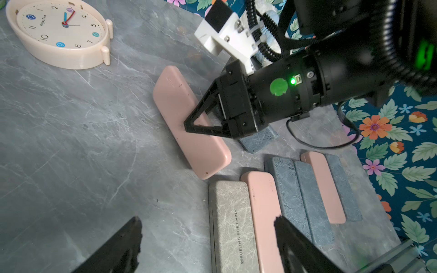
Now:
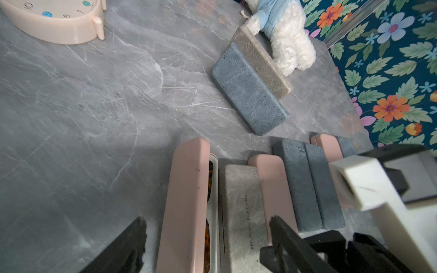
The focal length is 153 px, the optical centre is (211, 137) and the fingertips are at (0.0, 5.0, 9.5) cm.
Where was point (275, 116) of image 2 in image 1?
[265, 135]
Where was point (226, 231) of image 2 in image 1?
[217, 247]
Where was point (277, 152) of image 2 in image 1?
[268, 169]
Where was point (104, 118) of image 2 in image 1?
[106, 136]
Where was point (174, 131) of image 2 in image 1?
[170, 149]
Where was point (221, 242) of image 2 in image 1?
[212, 258]
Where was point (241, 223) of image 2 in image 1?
[231, 237]
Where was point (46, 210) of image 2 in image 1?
[47, 225]
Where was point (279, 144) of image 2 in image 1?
[270, 162]
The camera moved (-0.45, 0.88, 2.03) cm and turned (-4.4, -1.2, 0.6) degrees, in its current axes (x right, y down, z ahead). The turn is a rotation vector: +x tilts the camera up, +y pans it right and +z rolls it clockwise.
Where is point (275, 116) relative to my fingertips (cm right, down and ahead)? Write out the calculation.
Same point in image 1: (265, 135)
Lens distortion: small
Corrected for the turn = (265, 135) rotated by (4.4, 1.2, -0.6) degrees = (269, 123)
Parallax in y = 123 - 116 = 7 px, too small to triangulate
Depth: about 27.0 cm
Right of the camera: about 11.3 cm
Down from the camera: about -3.5 cm
Offset = (right, down, depth) - fingertips = (11.3, -3.5, 27.0) - (0.0, 5.0, 9.5) = (11.3, -8.5, 17.5) cm
Between the fingers? no
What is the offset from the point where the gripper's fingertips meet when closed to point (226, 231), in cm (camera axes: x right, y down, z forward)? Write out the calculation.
Same point in image 1: (217, 247)
Lens distortion: small
Corrected for the turn = (217, 247) rotated by (4.4, 1.2, -0.6) degrees = (221, 230)
Parallax in x = 221 - 226 = -5 px, too small to triangulate
Depth: about 20.9 cm
Right of the camera: about 2.0 cm
Down from the camera: about 12.1 cm
Offset = (right, down, depth) - fingertips = (2.0, 12.1, 20.9) - (0.0, 5.0, 9.5) = (2.0, 7.1, 11.4) cm
Between the fingers? no
